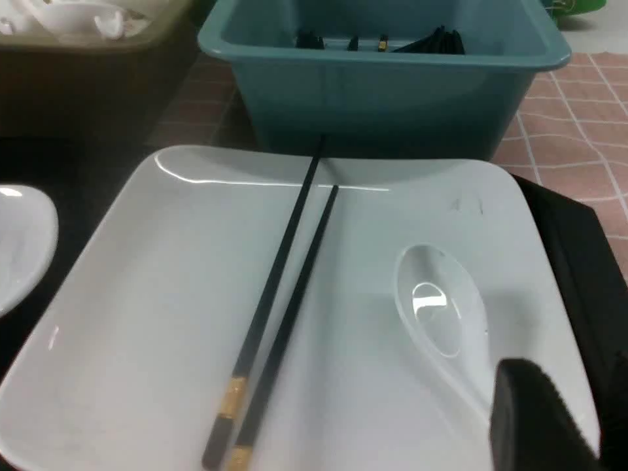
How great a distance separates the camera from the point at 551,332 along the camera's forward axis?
0.820 ft

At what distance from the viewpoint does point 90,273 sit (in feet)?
1.000

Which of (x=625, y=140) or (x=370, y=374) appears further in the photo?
(x=625, y=140)

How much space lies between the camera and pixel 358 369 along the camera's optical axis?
25.8 cm

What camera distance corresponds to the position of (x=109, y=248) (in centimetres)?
32.1

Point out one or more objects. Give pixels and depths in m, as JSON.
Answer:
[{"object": "plate", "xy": [158, 328], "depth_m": 0.286}, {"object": "chopsticks", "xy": [267, 294], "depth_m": 0.299}, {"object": "spoon", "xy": [441, 314], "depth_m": 0.275}]

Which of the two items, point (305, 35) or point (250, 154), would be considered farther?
point (305, 35)

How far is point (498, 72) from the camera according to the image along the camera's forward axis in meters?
0.347

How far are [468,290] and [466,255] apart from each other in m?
0.028

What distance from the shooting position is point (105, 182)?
39.8 centimetres

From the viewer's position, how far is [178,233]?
34.0 cm

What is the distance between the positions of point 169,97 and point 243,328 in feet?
0.905

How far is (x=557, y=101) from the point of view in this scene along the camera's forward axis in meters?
0.507

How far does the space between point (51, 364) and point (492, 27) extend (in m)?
0.401

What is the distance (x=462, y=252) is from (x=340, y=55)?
0.136m

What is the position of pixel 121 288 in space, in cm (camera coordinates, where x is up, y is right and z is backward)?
(-2.7, -9.6, -30.6)

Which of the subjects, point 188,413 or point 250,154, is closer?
point 188,413

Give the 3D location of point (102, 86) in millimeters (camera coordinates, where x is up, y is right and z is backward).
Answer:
(93, -131, -385)
